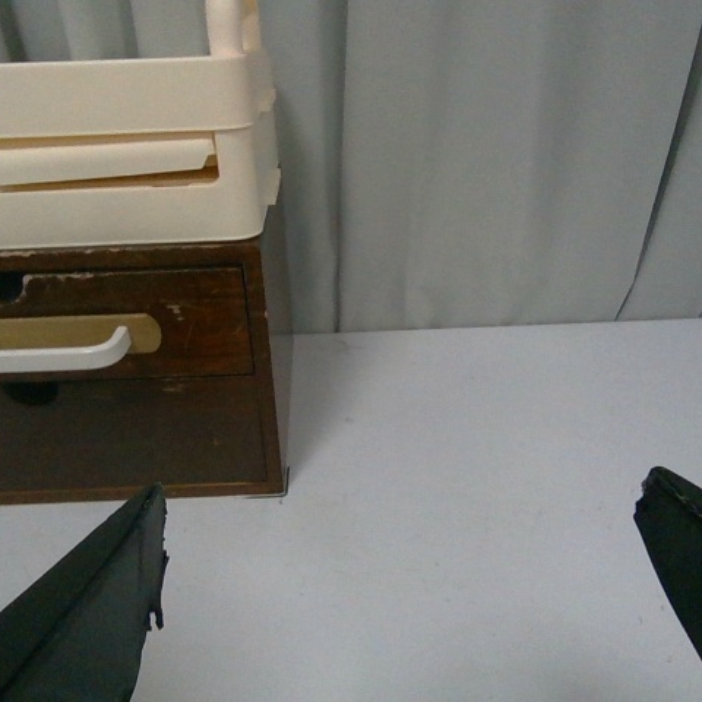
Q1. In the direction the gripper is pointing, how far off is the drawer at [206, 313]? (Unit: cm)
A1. Roughly 26.7 cm ahead of the tips.

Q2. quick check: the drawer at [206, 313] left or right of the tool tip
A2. Left, judging by the image.

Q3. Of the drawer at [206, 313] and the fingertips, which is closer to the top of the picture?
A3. The drawer at [206, 313] is closer to the top edge than the fingertips.

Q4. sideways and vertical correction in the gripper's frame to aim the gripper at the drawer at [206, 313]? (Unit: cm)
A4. It's 9.0 cm left and 9.6 cm down in the gripper's frame.

